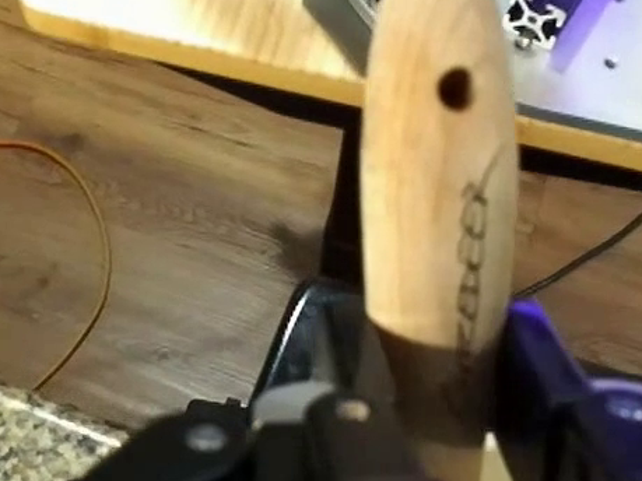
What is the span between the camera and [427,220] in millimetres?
147

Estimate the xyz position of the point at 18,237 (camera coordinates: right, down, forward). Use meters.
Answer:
(-0.423, -0.005, 1.410)

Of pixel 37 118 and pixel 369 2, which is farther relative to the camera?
pixel 37 118

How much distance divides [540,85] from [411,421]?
1.063 feet

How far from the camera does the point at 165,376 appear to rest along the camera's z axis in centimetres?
133.5

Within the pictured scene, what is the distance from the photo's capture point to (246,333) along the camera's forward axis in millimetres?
1379

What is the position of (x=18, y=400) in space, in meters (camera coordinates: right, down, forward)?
(-0.124, 0.066, 0.411)

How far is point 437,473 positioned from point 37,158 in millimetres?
1387

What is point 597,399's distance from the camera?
0.13m

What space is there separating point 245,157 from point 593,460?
1.40 meters

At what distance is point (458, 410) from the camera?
0.16 meters

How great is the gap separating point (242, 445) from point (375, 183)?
0.156 feet

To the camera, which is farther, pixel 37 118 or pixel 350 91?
pixel 37 118

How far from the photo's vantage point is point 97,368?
1.33 meters

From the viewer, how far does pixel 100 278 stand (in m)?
1.39

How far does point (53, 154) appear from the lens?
4.856 ft

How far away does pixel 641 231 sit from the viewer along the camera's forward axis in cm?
151.2

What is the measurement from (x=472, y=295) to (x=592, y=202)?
1428 millimetres

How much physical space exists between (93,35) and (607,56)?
23.4cm

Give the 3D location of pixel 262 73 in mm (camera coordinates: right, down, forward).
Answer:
(-28, -77, 472)
